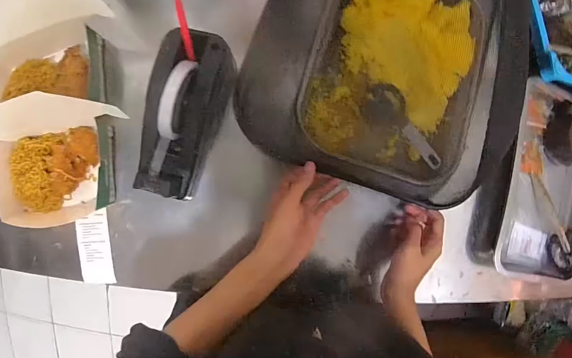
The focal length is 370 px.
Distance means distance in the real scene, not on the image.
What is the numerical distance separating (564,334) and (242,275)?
3.984ft

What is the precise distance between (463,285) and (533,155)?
239mm

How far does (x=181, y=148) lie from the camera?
1.312ft

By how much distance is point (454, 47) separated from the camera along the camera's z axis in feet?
1.385

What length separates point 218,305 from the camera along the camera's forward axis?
349mm

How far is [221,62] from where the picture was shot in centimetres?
40.2

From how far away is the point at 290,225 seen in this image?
1.244 ft

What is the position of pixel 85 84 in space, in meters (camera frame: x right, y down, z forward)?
(-0.254, -0.126, 0.406)

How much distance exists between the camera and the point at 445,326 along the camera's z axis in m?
1.020

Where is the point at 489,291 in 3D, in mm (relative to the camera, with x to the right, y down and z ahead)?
(324, 171, 496)

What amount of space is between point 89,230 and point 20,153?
0.157m

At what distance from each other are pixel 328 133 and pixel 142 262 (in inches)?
12.72

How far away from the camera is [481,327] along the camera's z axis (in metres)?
0.999

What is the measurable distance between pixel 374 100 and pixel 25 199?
0.516m

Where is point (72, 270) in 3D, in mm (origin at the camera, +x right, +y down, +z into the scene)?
(-321, 128, 467)

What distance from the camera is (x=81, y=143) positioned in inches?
17.47

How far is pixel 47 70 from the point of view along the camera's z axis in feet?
1.392
